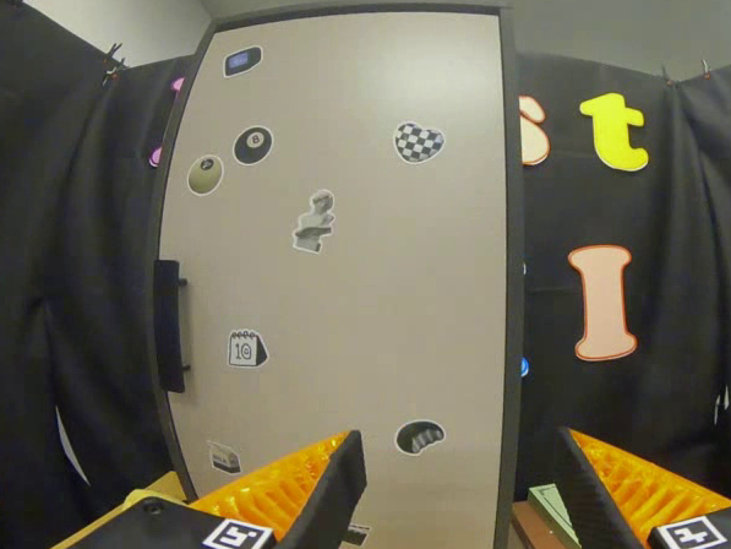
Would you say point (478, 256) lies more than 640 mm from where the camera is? No.
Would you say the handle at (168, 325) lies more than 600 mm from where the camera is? No.
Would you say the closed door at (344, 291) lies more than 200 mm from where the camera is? Yes.
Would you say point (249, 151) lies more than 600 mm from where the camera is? No.
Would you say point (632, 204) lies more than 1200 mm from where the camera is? No.
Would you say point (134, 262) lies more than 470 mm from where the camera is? Yes.
